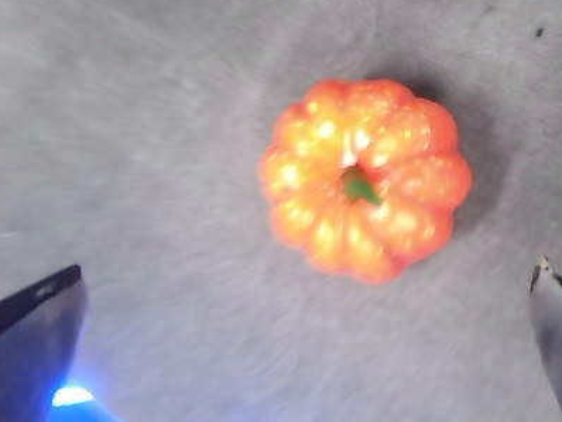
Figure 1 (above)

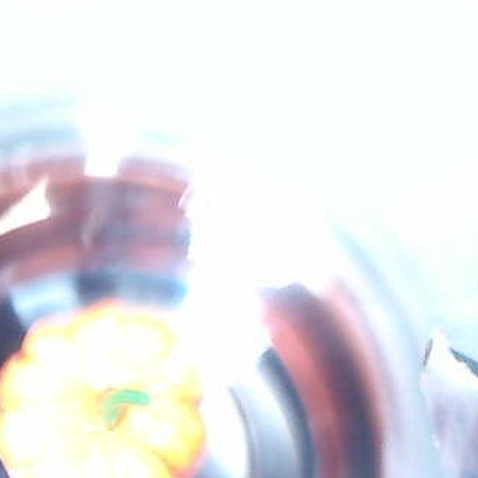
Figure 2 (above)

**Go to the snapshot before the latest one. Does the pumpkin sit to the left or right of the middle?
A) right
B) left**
A

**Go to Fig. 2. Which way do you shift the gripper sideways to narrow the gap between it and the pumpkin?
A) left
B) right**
A

